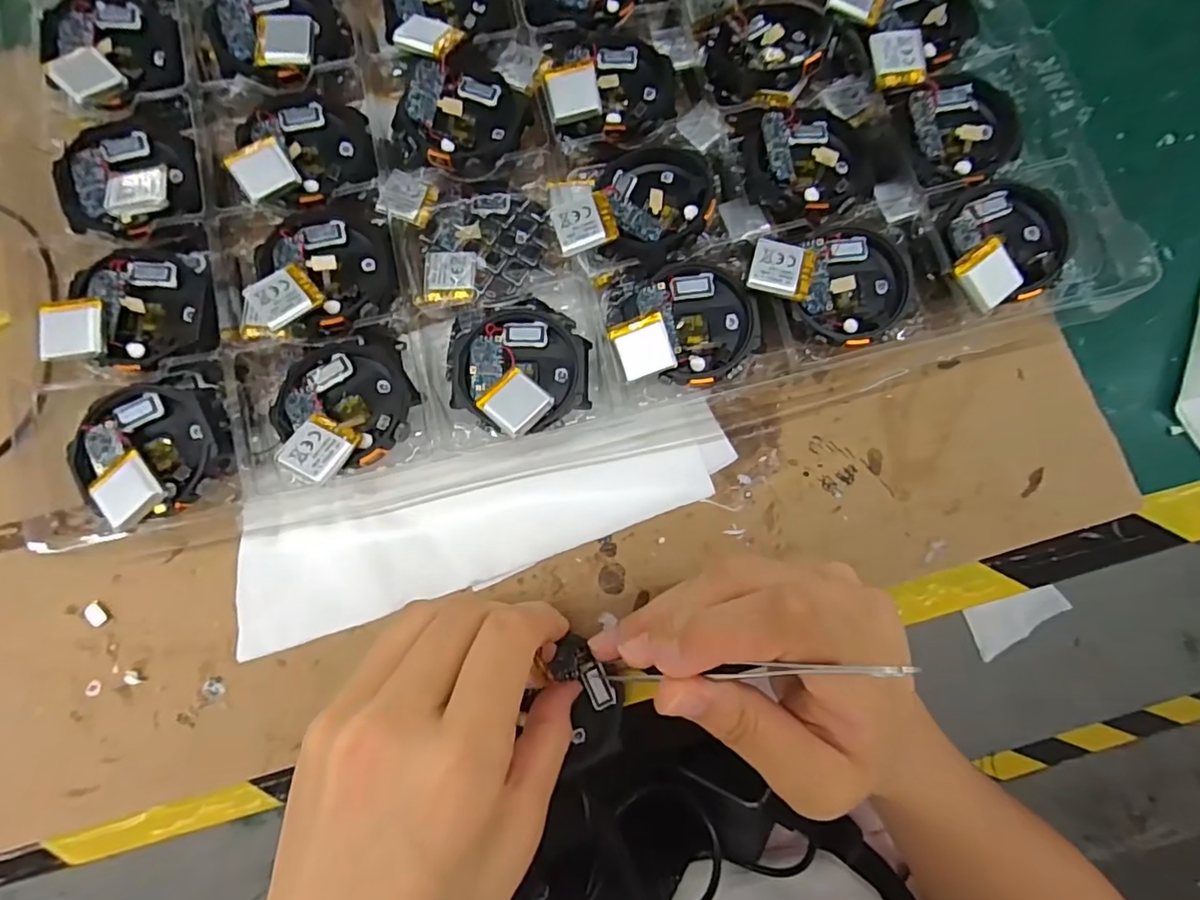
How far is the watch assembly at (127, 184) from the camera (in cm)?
22.8
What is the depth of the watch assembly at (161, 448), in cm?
21.1
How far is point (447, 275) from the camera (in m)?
0.236
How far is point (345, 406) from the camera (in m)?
0.213
